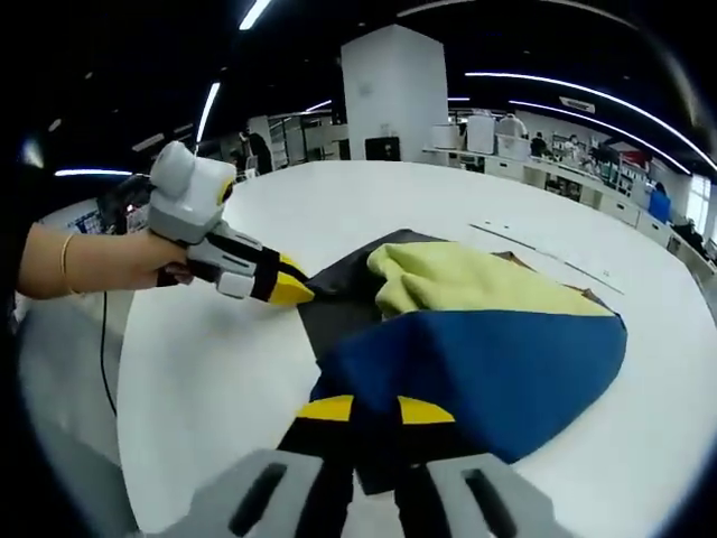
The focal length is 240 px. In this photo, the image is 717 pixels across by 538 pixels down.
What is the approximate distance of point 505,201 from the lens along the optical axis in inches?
19.85

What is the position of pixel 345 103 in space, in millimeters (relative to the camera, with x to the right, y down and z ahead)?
(-337, -2522, 2516)

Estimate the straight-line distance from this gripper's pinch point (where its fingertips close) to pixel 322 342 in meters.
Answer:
0.080

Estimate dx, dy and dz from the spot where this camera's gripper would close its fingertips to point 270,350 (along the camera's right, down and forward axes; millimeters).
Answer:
(-97, -1, 58)

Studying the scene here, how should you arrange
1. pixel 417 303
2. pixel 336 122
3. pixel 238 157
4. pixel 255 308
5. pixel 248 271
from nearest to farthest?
pixel 417 303, pixel 248 271, pixel 255 308, pixel 336 122, pixel 238 157

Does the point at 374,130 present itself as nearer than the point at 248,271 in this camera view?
No

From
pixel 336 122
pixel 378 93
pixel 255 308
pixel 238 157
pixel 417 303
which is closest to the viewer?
pixel 417 303

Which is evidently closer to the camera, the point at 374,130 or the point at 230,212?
the point at 230,212

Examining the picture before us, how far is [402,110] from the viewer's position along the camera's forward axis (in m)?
2.096

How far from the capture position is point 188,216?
0.426ft

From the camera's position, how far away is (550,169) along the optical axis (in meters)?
1.532

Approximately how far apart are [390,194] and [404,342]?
50.6 cm

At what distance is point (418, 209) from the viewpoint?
449 millimetres

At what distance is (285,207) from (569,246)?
0.635 m

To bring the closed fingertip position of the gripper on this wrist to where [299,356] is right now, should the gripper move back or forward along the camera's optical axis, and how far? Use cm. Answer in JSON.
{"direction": "forward", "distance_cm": 5.1}

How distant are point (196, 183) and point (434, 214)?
1.279 ft

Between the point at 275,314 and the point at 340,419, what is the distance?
0.163 m

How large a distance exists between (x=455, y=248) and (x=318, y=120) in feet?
21.841

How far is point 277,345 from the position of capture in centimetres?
18.9

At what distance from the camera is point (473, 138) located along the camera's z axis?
1.777m

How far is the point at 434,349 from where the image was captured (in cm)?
11.2

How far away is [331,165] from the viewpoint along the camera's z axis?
1.259 m

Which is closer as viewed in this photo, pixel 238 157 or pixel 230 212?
pixel 230 212

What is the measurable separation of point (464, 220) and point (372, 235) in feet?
0.582

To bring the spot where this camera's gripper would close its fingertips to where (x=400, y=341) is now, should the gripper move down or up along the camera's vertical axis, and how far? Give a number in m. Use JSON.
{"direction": "up", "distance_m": 0.026}

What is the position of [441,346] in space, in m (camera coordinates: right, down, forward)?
(0.036, 0.030, 0.111)

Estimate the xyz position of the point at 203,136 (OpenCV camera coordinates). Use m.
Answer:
(-4.103, -3.715, 3.813)
